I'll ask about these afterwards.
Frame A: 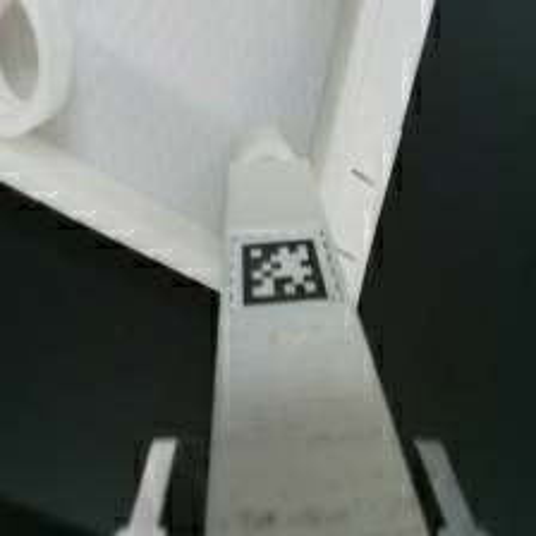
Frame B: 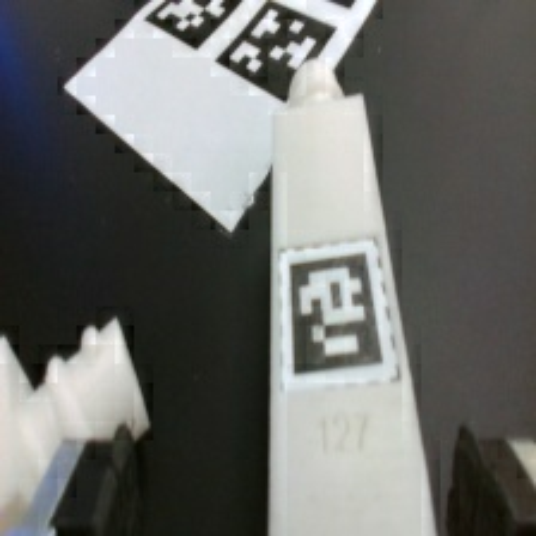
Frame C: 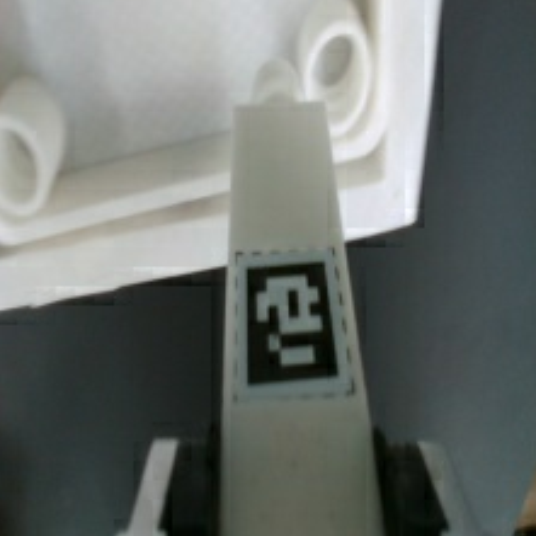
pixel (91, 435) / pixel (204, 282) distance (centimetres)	13.2
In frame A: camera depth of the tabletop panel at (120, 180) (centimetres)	17.1
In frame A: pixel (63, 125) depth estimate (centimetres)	16.4
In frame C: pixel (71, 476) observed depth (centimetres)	33.1
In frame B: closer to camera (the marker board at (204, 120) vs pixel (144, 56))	marker board at (204, 120)
